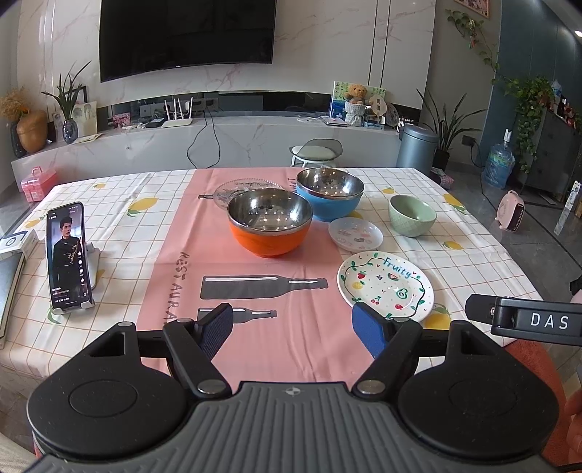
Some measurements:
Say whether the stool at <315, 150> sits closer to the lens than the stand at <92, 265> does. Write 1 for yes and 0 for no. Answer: 0
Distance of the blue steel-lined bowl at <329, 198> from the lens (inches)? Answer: 16.9 inches
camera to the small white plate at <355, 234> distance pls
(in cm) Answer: 45.9 centimeters
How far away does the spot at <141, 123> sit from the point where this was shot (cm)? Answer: 150.3 centimeters
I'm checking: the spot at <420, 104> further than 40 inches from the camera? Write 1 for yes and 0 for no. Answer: 1
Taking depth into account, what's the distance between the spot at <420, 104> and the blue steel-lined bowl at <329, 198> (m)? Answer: 1.839 meters
